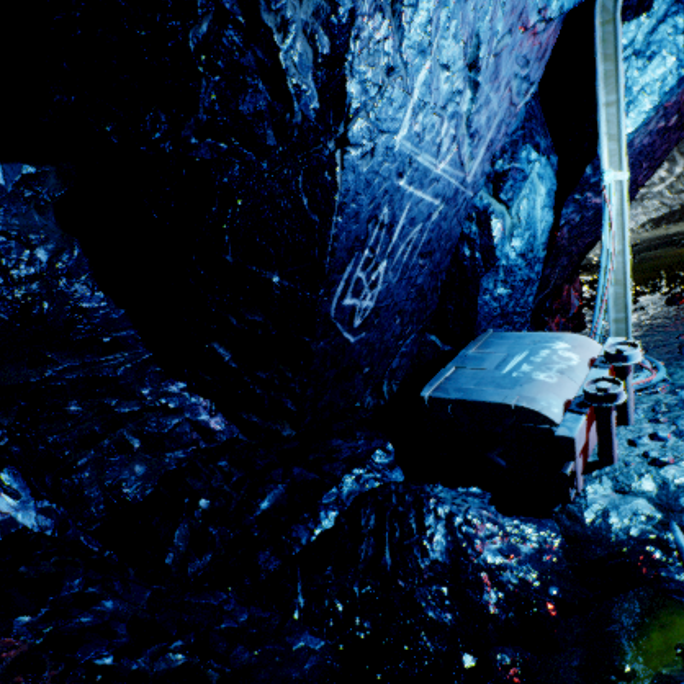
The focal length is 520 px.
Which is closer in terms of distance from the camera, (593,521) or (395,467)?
(593,521)

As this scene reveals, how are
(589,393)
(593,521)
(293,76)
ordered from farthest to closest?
(589,393) → (593,521) → (293,76)

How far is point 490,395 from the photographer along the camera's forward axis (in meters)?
3.67

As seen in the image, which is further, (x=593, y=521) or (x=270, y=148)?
(x=593, y=521)

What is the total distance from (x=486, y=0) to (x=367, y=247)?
64.8 inches

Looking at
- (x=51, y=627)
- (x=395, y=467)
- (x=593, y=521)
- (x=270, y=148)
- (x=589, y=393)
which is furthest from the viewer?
(x=395, y=467)

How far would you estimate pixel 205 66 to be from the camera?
7.53 feet

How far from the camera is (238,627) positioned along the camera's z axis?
2.46m

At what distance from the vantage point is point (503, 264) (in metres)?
4.64

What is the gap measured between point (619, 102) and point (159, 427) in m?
4.38

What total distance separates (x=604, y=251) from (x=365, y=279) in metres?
2.39

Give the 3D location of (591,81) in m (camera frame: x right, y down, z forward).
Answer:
(2.23, -2.31, 4.51)

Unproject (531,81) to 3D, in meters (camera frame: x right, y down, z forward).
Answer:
(1.54, -2.10, 4.15)

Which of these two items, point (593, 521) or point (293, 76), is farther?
point (593, 521)

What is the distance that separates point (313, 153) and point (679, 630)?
2.98 meters

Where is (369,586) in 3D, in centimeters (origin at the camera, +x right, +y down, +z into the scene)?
(15, 128, 270)

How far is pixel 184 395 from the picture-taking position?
11.6ft

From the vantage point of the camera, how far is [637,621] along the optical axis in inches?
92.9

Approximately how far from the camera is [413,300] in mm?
4461

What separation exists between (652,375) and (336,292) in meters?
3.09

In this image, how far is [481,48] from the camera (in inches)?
134

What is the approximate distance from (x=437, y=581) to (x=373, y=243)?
213 cm

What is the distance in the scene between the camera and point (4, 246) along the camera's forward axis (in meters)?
2.63
